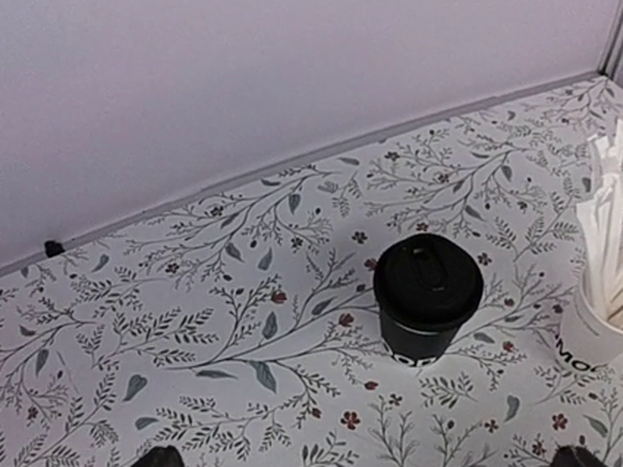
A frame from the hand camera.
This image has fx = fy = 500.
closer to camera: the point at (90, 425) or the point at (453, 202)? the point at (90, 425)
closer to camera: the point at (225, 210) or the point at (367, 382)? the point at (367, 382)
closer to camera: the point at (203, 286) or the point at (569, 400)? the point at (569, 400)
What's the z-distance of the point at (560, 78) from the camera? A rough figure will do. 790 millimetres
